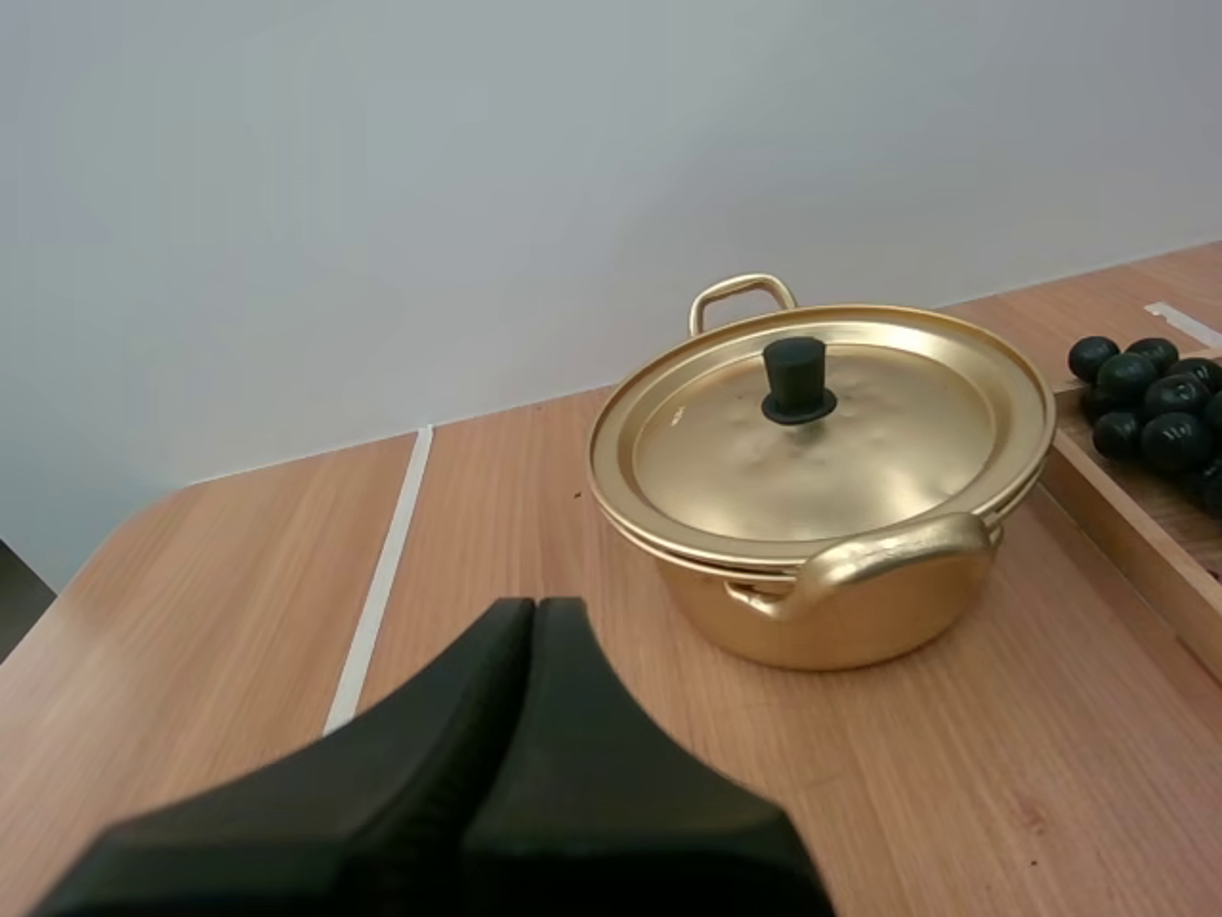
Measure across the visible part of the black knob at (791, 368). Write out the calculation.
Actual span ≈ 3.1 cm
Edges: (786, 338), (802, 422)
Apparent span = √((802 - 786)² + (422 - 338)²) = 86 px
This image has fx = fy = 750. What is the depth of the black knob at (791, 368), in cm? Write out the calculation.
Distance from the camera = focal length × actual span / apparent span = 750 × 3.1 / 86 = 27.0 cm
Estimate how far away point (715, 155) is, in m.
0.425
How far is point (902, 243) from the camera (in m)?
0.460
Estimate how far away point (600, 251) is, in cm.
45.2
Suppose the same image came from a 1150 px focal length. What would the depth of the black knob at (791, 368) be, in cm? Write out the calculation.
Distance from the camera = focal length × actual span / apparent span = 1150 × 3.1 / 86 = 41.5 cm
